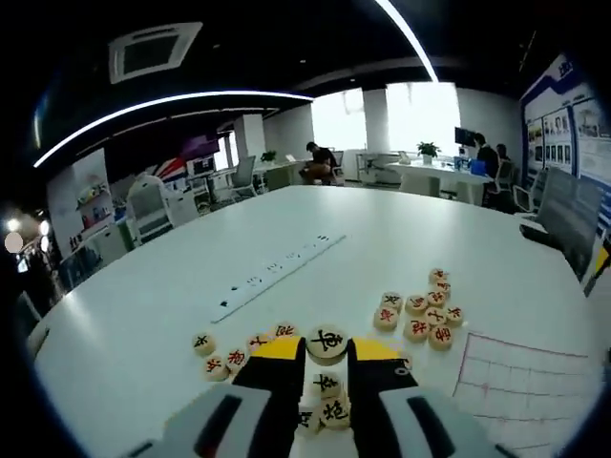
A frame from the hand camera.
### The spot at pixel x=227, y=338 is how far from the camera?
7.8 inches

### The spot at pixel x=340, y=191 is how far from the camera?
31.5 inches

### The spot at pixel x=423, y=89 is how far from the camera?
115.3 inches

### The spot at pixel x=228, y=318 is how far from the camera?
8.9 inches

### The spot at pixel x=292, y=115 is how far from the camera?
203.0 inches

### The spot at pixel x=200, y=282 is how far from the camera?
11.8 inches

